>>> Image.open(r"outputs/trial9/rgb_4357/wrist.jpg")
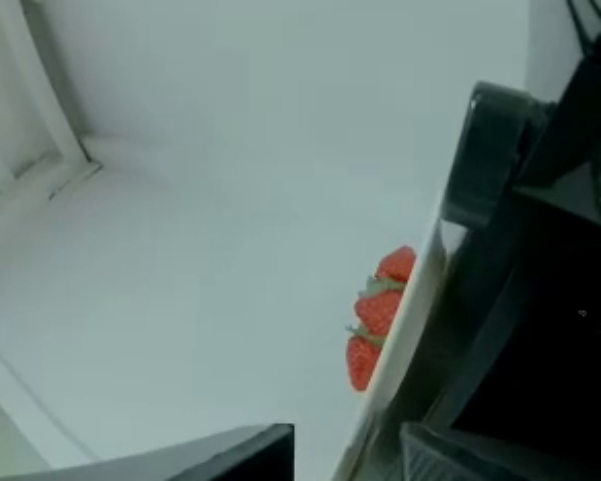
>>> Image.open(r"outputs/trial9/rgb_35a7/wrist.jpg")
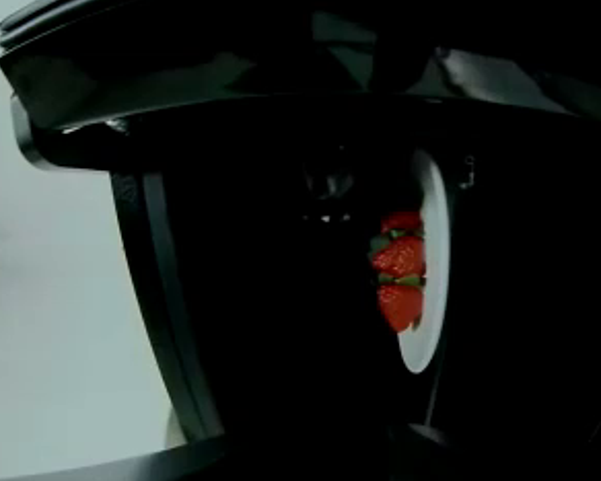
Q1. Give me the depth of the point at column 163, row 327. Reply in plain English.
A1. 17.0 centimeters, roughly.

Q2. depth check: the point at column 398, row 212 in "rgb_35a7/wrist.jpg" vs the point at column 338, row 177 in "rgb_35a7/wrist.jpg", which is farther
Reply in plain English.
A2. I'd go with the point at column 398, row 212 in "rgb_35a7/wrist.jpg".

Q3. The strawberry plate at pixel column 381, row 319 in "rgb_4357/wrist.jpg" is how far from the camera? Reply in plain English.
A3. Depth: 16.4 centimeters.

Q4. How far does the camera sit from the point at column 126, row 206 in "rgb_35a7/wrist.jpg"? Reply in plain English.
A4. It's roughly 15.2 centimeters from the lens.

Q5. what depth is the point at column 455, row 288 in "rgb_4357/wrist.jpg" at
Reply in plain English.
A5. Estimated at 11.4 centimeters.

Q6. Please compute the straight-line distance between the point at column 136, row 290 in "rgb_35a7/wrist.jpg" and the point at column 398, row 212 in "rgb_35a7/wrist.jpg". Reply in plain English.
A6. Roughly 17.0 centimeters.

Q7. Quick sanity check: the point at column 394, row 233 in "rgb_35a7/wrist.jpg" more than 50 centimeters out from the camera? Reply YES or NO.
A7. NO

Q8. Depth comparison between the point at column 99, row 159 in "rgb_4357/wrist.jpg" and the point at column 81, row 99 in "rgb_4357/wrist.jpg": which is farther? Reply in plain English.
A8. The point at column 99, row 159 in "rgb_4357/wrist.jpg" is further away.

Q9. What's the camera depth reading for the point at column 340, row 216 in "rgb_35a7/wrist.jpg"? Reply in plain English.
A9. Roughly 19.4 centimeters.

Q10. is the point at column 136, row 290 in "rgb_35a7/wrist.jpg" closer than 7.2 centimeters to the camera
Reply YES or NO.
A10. NO

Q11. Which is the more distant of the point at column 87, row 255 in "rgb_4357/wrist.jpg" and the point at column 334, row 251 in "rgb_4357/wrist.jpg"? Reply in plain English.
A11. The point at column 87, row 255 in "rgb_4357/wrist.jpg" sits farther back.

